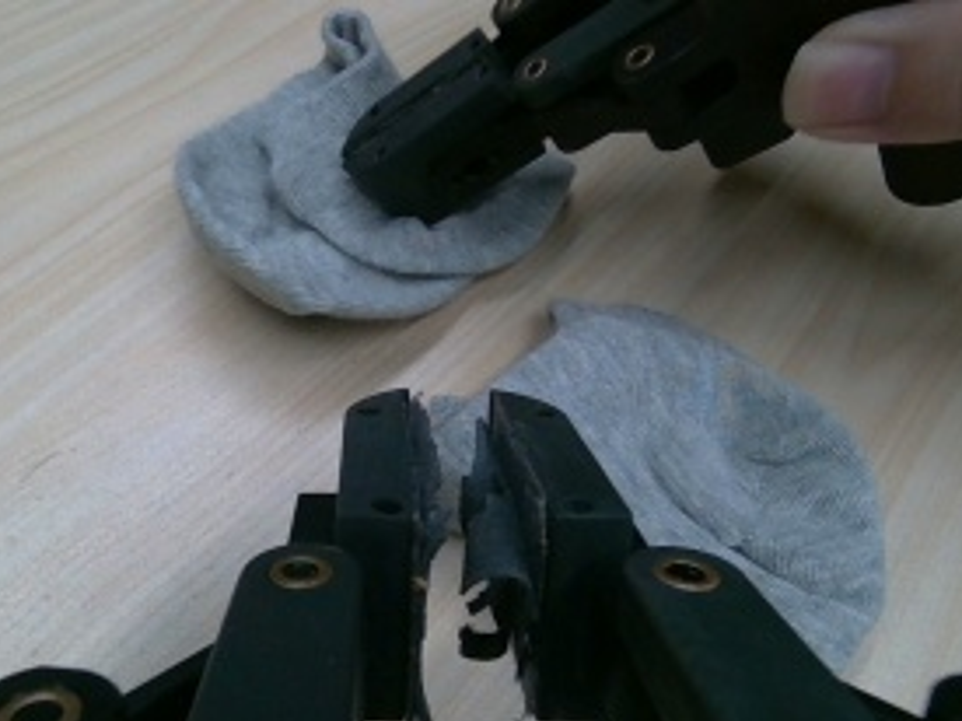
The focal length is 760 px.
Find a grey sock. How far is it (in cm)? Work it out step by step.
Pixel: (736, 467)
Opposite edges: (547, 344), (884, 576)
Span in the image = sqrt((884 - 547)^2 + (576 - 344)^2) = 409 px
True span: about 7.4 cm
Depth = focal length * true span / span in the image = 760 * 7.4 / 409 = 13.8 cm
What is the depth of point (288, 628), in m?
0.065
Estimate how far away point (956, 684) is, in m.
0.059
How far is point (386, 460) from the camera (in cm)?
9.0
